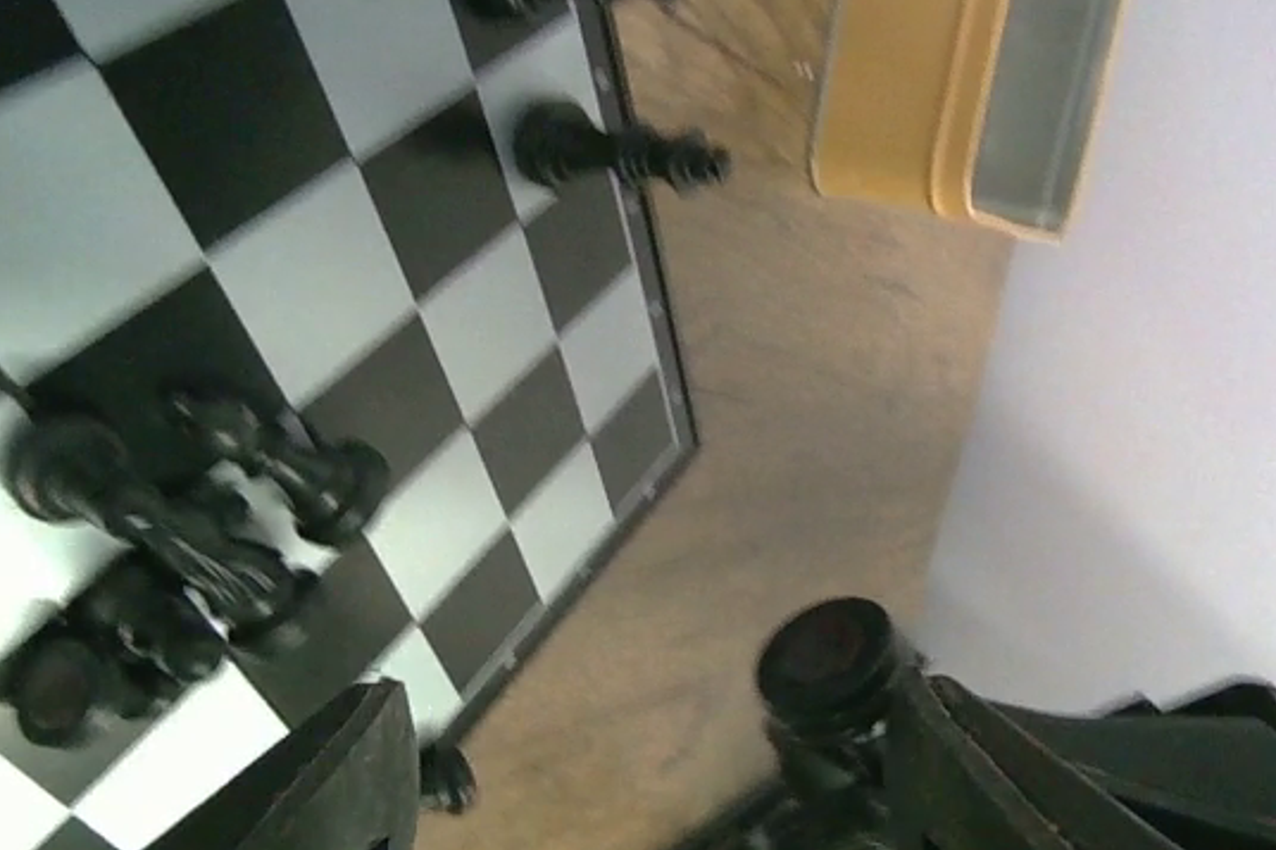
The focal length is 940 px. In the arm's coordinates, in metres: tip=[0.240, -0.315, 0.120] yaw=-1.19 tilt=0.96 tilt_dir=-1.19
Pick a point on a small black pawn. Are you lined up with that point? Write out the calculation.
Small black pawn: at (560, 146)
Where the gripper would land, going straight down: (155, 477)
Error right in the image: about 0.090 m
Error up in the image: about 0.038 m
Image right, in the arm's axes = (cos(yaw), sin(yaw)) = (cos(-1.19), sin(-1.19)) = (0.372, -0.928)
Image up, in the arm's axes = (-sin(yaw), cos(yaw)) = (0.928, 0.372)
Move = error right * image right + error up * image up = 0.090 * (0.372, -0.928) + 0.038 * (0.928, 0.372) = (0.069, -0.069) m
Target = tip + move = (0.240, -0.315) + (0.069, -0.069) = (0.309, -0.384) m
Distance to move = sqrt(0.069^2 + (-0.069)^2) = 0.098 m
Lined up (within 0.02 m)? 0.098 >= 0.02, so no
